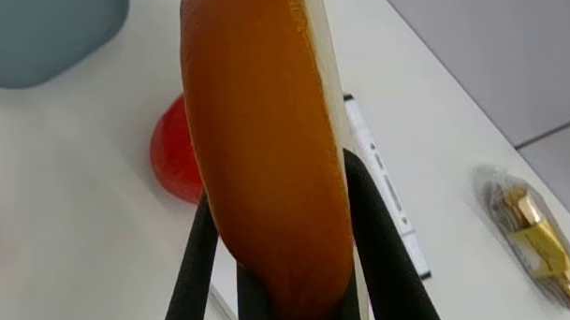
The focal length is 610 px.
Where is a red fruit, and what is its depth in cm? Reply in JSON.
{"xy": [171, 152], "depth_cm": 38.2}
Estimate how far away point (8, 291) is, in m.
0.378
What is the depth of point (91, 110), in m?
0.426
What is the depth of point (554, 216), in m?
0.523
